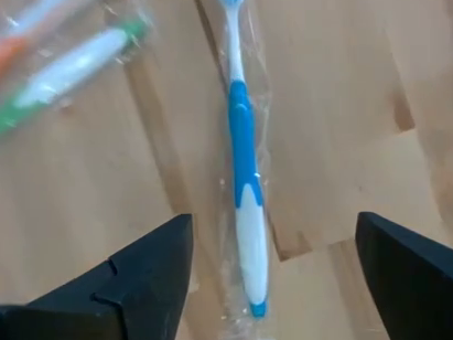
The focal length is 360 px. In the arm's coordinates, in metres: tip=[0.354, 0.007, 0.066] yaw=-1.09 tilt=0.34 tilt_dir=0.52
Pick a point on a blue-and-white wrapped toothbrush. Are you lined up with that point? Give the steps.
Blue-and-white wrapped toothbrush: at (243, 163)
Going straight down, the gripper lands at: (272, 203)
Gap right in the image ≈ -0.014 m
Gap up in the image ≈ 0.020 m
Image right, in the arm's axes = (cos(yaw), sin(yaw)) = (cos(-1.09), sin(-1.09)) = (0.462, -0.887)
Image up, in the arm's axes = (-sin(yaw), cos(yaw)) = (0.887, 0.462)
Move = gap right × image right + gap up × image up = -0.014 × (0.462, -0.887) + 0.020 × (0.887, 0.462) = (0.011, 0.022) m
Target = tip + move = (0.354, 0.007) + (0.011, 0.022) = (0.365, 0.029) m
Length of the move = √(0.011² + 0.022²) = 0.025 m
Lined up (within 0.02 m)? 0.025 ≥ 0.02, so no
